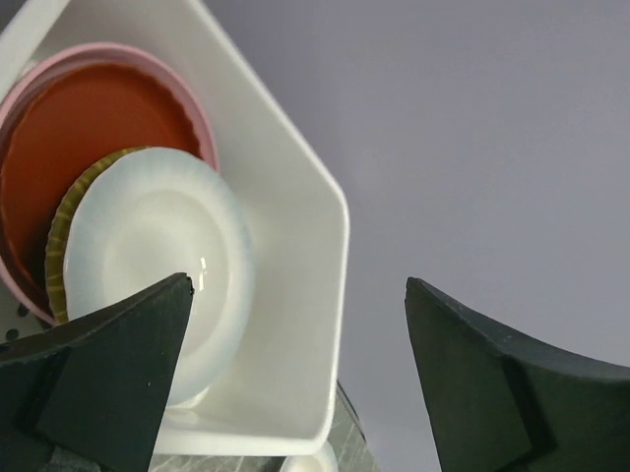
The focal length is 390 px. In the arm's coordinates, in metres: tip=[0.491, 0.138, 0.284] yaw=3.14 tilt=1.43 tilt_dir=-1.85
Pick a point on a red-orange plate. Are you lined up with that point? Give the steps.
Red-orange plate: pixel (88, 118)
Where the gripper would land if it went straight down: (57, 314)
Offset right in the picture ≈ -0.012 m (as if seen from straight overhead; perspective puts the point's pixel right of the landing spot)
Offset up in the picture ≈ 0.128 m
Picture right, in the arm's axes = (cos(yaw), sin(yaw)) = (cos(3.14), sin(3.14)) = (-1.000, 0.002)
Picture up, in the arm's axes = (-sin(yaw), cos(yaw)) = (-0.002, -1.000)
Move = offset right × picture right + offset up × picture up = -0.012 × (-1.000, 0.002) + 0.128 × (-0.002, -1.000) = (0.012, -0.128) m
Goal = tip + move = (0.491, 0.138) + (0.012, -0.128) = (0.503, 0.010) m
Length of the move = √(0.012² + (-0.128)²) = 0.129 m
Lined up (within 0.02 m)? 0.129 ≥ 0.02, so no
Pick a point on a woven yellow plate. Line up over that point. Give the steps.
Woven yellow plate: pixel (57, 236)
Where the gripper would land if it went straight down: (57, 314)
Offset right in the picture ≈ -0.014 m
Offset up in the picture ≈ 0.042 m
Picture right, in the arm's axes = (cos(yaw), sin(yaw)) = (cos(3.14), sin(3.14)) = (-1.000, 0.002)
Picture up, in the arm's axes = (-sin(yaw), cos(yaw)) = (-0.002, -1.000)
Move = offset right × picture right + offset up × picture up = -0.014 × (-1.000, 0.002) + 0.042 × (-0.002, -1.000) = (0.014, -0.042) m
Goal = tip + move = (0.491, 0.138) + (0.014, -0.042) = (0.505, 0.096) m
Length of the move = √(0.014² + (-0.042)²) = 0.044 m
Lined up before the move (within 0.02 m)? 0.044 ≥ 0.02, so no
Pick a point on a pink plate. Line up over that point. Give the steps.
Pink plate: pixel (108, 48)
Where the gripper would land if it went straight down: (57, 314)
Offset right in the picture ≈ -0.027 m (as if seen from straight overhead; perspective puts the point's pixel right of the landing spot)
Offset up in the picture ≈ 0.162 m
Picture right, in the arm's axes = (cos(yaw), sin(yaw)) = (cos(3.14), sin(3.14)) = (-1.000, 0.002)
Picture up, in the arm's axes = (-sin(yaw), cos(yaw)) = (-0.002, -1.000)
Move = offset right × picture right + offset up × picture up = -0.027 × (-1.000, 0.002) + 0.162 × (-0.002, -1.000) = (0.027, -0.162) m
Goal = tip + move = (0.491, 0.138) + (0.027, -0.162) = (0.518, -0.024) m
Length of the move = √(0.027² + (-0.162)²) = 0.164 m
Lined up before the move (within 0.02 m)? 0.164 ≥ 0.02, so no
